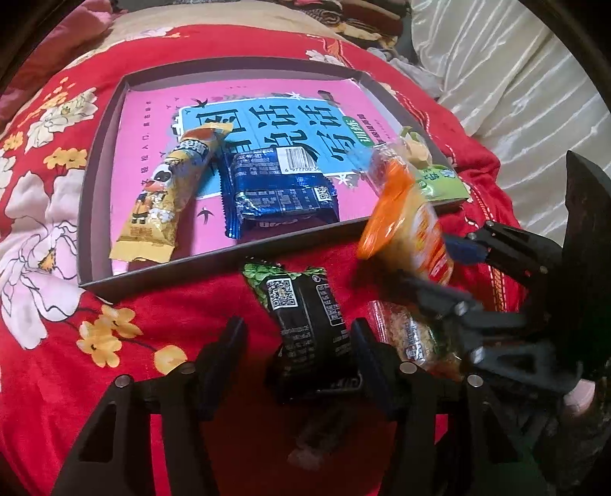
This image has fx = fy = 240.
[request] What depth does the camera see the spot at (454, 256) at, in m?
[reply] Approximately 0.140 m
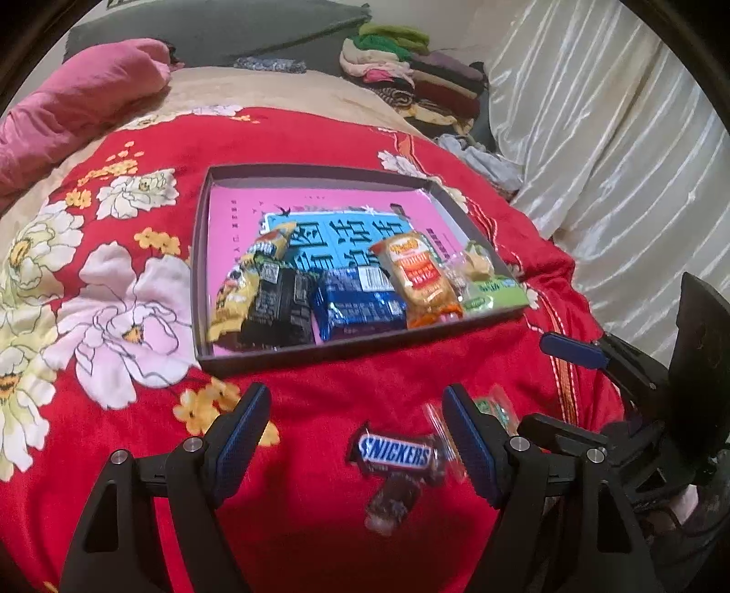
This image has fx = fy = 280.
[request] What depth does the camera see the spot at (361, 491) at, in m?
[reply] Approximately 0.146 m
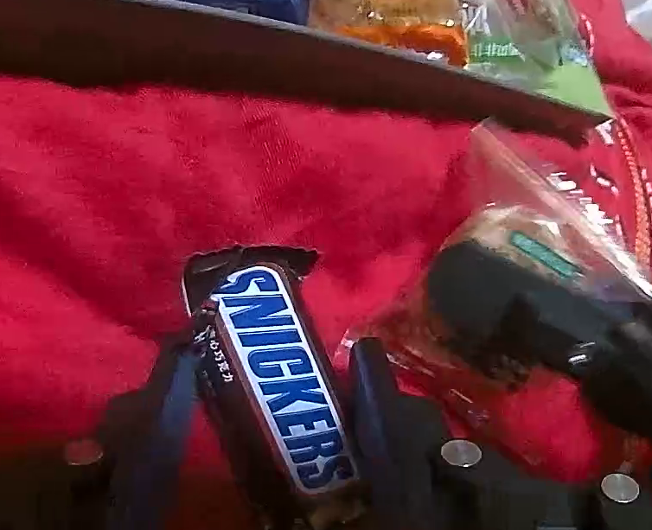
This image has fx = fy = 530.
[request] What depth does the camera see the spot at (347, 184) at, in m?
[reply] Approximately 0.133 m
